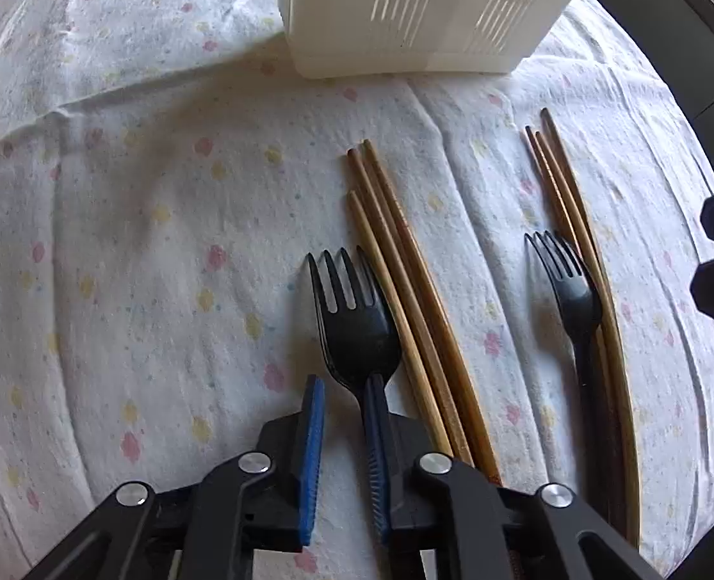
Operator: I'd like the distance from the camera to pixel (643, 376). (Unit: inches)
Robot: The depth is 6.3 inches.
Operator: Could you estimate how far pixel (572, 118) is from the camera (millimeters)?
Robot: Its depth is about 196 millimeters.
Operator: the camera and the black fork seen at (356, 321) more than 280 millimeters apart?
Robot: no
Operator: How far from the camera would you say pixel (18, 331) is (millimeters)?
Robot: It's 117 millimeters away.
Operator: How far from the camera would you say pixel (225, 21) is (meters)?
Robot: About 0.172 meters from the camera.
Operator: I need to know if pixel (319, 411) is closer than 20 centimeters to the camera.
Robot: yes
